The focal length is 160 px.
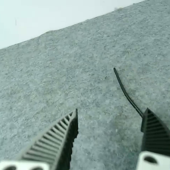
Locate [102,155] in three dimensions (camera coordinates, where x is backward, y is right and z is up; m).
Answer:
(-0.184, 0.020, -0.082)

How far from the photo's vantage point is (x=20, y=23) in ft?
1.344

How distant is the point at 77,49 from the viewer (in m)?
0.340

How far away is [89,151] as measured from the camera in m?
0.191

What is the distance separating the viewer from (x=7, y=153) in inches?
8.86

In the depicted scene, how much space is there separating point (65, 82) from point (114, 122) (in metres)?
0.119

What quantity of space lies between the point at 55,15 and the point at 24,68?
15.8cm

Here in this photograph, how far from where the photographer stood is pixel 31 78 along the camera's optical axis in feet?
1.060

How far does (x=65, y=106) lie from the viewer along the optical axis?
248 millimetres

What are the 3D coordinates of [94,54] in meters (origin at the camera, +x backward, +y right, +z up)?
(-0.312, 0.019, 0.059)

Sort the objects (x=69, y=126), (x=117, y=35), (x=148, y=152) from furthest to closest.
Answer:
(x=117, y=35)
(x=69, y=126)
(x=148, y=152)

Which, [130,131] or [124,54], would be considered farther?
[124,54]

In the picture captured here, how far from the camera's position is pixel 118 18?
37.6cm

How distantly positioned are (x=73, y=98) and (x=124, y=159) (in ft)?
0.387

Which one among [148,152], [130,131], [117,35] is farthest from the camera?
[117,35]

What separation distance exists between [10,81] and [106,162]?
256 mm

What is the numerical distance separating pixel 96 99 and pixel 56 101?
67mm

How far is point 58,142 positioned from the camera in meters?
0.089

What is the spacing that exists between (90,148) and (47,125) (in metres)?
0.076

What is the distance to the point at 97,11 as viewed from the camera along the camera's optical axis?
40.4cm

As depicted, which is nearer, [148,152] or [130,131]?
[148,152]

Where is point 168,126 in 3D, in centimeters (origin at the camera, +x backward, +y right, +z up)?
(-18.1, 9.7, -4.8)
